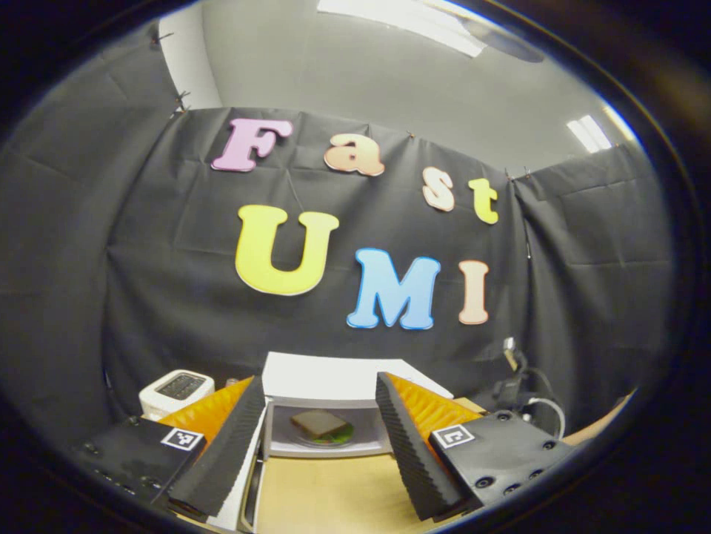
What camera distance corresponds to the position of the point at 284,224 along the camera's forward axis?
31.39 inches

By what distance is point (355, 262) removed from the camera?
0.860m

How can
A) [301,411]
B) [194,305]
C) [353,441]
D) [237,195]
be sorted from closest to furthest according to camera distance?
[353,441]
[301,411]
[194,305]
[237,195]

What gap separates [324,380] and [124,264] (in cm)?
79.7

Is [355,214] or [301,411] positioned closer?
[301,411]

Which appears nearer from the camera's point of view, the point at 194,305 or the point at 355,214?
the point at 194,305

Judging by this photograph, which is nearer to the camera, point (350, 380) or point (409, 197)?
point (350, 380)

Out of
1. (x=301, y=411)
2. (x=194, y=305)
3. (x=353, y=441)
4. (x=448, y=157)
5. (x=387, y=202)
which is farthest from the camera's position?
(x=448, y=157)

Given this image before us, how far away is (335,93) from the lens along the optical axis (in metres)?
1.724

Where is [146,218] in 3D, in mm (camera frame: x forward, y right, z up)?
(592, -745, 212)

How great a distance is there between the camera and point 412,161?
1023mm

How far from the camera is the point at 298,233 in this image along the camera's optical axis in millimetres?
806

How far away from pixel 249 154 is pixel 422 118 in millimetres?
1934

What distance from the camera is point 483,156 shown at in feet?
6.936

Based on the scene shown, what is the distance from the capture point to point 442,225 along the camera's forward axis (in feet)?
3.245

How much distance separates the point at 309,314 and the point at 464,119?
7.895 ft

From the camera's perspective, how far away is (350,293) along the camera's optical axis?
83.7 cm

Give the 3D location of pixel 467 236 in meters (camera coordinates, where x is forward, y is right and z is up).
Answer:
(1.030, 0.537, 0.160)

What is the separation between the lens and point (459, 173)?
43.23 inches

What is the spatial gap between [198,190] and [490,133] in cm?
257.3

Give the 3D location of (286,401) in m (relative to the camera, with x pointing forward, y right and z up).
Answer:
(0.364, -0.117, -0.287)

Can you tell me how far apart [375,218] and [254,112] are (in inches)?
33.53

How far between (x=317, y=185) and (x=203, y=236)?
480 millimetres
